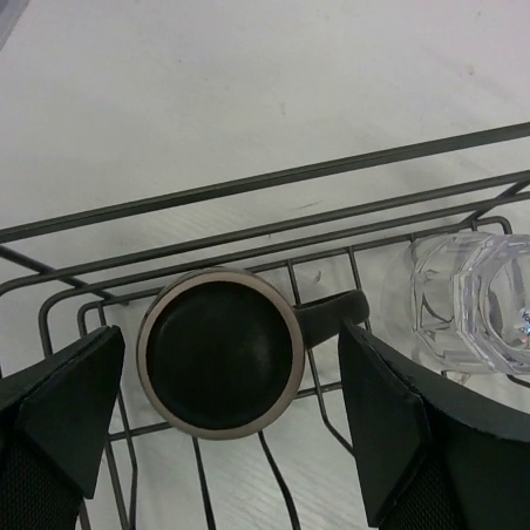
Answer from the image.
1. Mirror this picture across its horizontal midline: is the rack at (373, 237) now right or left of centre?
right
2. Which image half, left or right, should the arm drop a lid in so it shares a side with the part of the rack at (373, 237)?
right
